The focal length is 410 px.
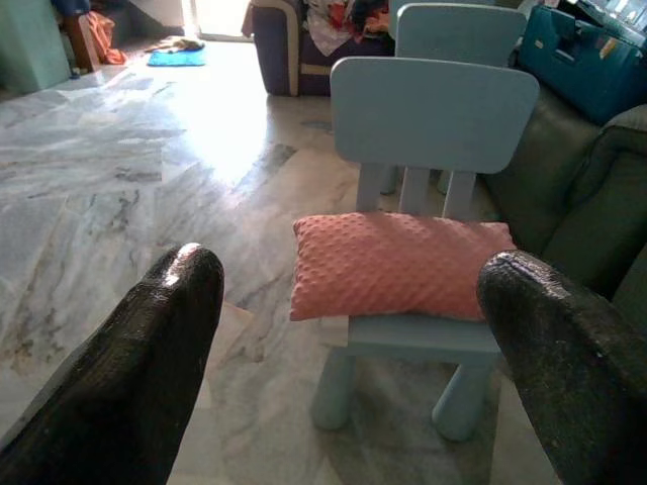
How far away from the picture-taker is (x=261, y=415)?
87.9cm

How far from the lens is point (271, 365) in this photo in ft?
3.189

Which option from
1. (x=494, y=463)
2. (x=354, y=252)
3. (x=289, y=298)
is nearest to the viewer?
(x=354, y=252)

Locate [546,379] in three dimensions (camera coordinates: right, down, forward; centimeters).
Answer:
(4.2, 2.7, 7.7)

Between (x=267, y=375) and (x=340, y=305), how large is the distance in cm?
37.7

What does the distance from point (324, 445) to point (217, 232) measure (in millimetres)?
757

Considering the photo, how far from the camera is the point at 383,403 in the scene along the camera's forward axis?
914mm

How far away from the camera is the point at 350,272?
2.298 feet

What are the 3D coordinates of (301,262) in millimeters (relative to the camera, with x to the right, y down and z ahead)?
(-45, 43, 743)

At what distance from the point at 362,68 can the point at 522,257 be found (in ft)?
2.283

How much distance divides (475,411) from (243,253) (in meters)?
0.782

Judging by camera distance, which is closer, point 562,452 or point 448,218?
point 562,452

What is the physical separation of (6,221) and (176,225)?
21.54 inches

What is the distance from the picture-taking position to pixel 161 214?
4.562ft

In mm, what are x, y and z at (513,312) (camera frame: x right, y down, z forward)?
(41, 16, 89)

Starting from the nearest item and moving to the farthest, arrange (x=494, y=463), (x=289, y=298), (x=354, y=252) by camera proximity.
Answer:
(x=354, y=252) < (x=494, y=463) < (x=289, y=298)

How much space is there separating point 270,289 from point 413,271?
567mm

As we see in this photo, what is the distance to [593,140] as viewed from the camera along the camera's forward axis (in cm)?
93.3

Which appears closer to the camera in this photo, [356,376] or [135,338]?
[135,338]

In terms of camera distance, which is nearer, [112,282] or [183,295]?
[183,295]

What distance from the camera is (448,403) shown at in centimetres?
82.9

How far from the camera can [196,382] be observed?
0.085m

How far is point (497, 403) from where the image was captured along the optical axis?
0.932 m
